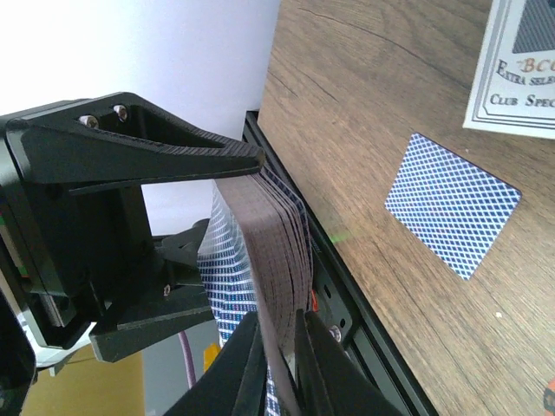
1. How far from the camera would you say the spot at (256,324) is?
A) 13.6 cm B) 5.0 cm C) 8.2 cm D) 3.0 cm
C
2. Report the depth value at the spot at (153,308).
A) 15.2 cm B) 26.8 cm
A
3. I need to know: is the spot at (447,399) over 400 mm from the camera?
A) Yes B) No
B
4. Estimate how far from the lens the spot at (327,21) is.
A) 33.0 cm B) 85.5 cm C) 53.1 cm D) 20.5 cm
A
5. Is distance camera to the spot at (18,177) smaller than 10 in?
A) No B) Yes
B
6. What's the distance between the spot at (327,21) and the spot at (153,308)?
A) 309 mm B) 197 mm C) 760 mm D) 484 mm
A
